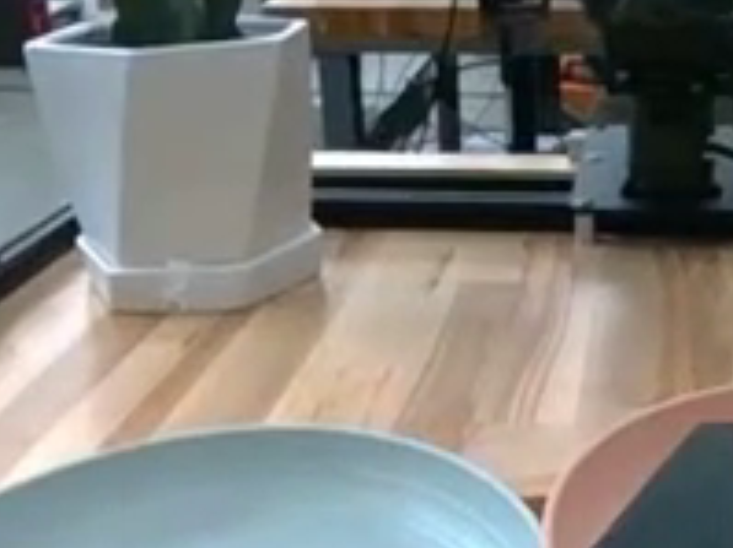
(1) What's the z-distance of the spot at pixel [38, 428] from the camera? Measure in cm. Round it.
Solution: About 56 cm.
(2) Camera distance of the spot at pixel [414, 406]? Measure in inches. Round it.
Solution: About 22 in.
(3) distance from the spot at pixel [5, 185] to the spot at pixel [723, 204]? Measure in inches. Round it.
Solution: About 124 in.
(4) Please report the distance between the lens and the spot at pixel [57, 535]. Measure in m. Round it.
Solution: About 0.41 m.
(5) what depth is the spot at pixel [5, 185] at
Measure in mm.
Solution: About 3623 mm.
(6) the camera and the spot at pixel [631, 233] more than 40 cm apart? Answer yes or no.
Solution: Yes.
